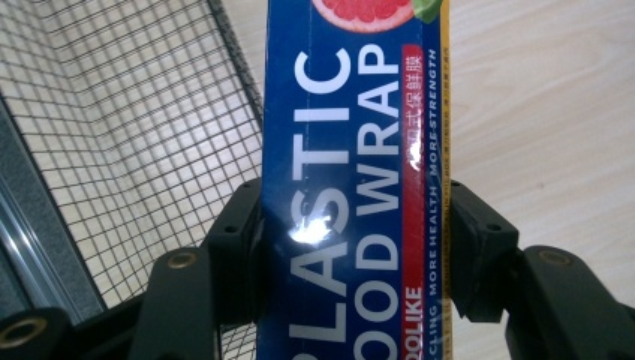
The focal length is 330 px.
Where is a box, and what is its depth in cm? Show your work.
Location: (355, 147)
Opposite edges: (264, 179), (448, 179)
Span in pixels = 448 - 264 = 184 px
Actual span ≈ 4.6 cm
Distance = focal length * actual span / span in pixels = 330 * 4.6 / 184 = 8.2 cm
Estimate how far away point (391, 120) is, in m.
0.079
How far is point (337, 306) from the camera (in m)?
0.079
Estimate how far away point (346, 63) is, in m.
0.082
